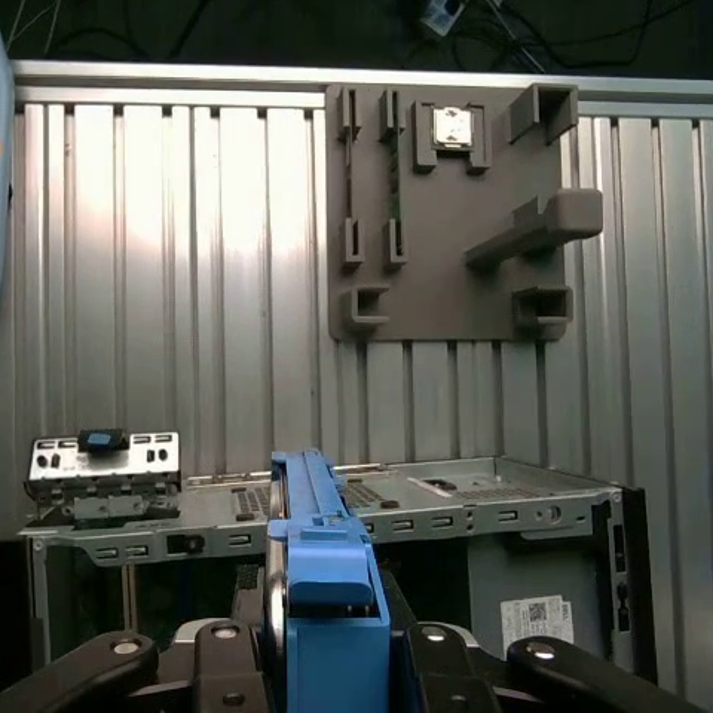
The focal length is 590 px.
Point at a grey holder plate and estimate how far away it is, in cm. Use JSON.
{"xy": [450, 230], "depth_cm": 49.9}
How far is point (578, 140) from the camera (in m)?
0.520
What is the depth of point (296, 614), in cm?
11.4
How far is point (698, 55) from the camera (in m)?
1.417
